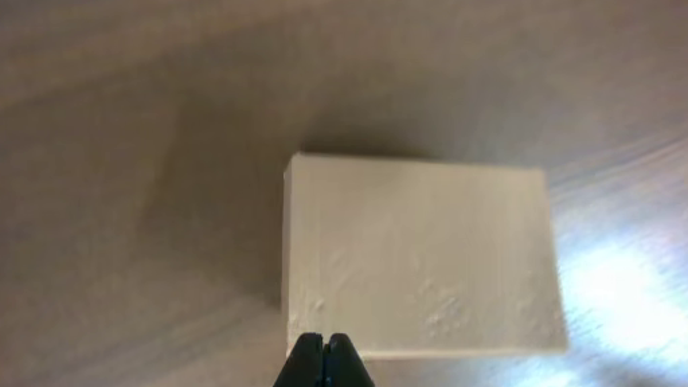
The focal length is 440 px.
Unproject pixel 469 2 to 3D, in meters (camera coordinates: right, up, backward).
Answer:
(0.127, 0.195, -0.448)

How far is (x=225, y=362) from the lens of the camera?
395 mm

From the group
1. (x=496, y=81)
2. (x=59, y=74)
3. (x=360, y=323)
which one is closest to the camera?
(x=360, y=323)

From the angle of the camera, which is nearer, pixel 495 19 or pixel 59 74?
pixel 59 74

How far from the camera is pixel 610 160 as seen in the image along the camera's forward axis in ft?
1.53

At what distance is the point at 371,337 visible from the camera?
284mm

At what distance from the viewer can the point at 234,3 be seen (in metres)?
0.41

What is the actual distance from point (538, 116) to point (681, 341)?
11.34 inches

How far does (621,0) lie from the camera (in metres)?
0.47

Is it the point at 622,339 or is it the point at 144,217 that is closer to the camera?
the point at 144,217

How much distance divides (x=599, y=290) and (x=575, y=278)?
0.03 m

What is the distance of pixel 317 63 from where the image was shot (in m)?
0.42

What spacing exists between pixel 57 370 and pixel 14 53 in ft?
0.94

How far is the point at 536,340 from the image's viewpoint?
0.30 meters

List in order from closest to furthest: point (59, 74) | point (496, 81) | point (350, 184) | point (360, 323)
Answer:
point (360, 323), point (350, 184), point (59, 74), point (496, 81)

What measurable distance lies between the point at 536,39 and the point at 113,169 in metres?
0.44

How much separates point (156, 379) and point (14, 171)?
22.5 centimetres

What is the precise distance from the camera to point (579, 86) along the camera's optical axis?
463 millimetres

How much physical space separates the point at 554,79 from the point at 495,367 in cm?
30.0

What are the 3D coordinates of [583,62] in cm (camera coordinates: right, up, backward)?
(25.2, 13.8, -46.5)

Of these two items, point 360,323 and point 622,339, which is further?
point 622,339

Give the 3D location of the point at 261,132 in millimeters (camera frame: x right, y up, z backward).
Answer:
(-78, 57, -410)

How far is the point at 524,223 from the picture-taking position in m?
0.33
